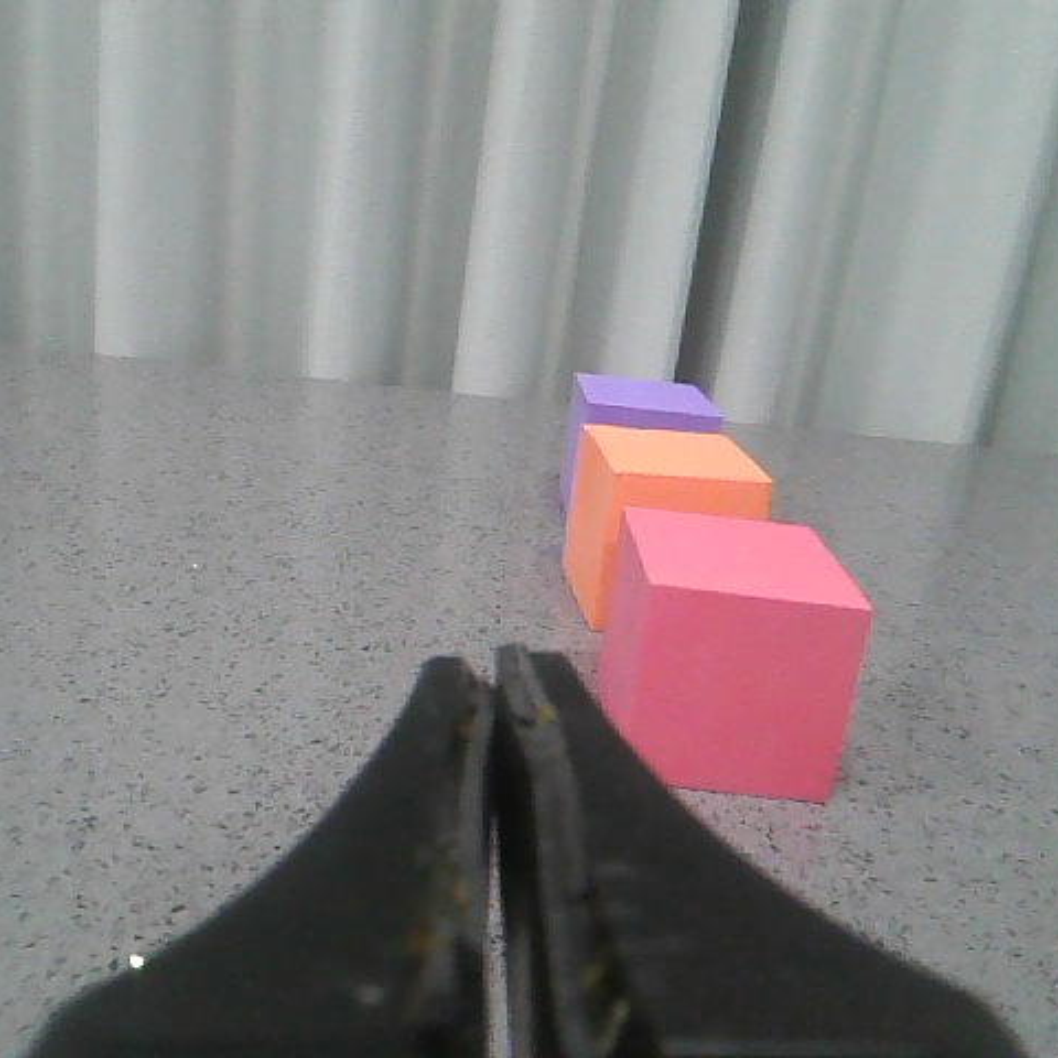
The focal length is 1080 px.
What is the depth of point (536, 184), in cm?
68.0
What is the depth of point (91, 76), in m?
0.65
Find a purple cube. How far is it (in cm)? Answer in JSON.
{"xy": [605, 397], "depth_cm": 48.2}
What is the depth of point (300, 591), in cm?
39.3
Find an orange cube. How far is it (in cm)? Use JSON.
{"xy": [629, 468], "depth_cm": 37.6}
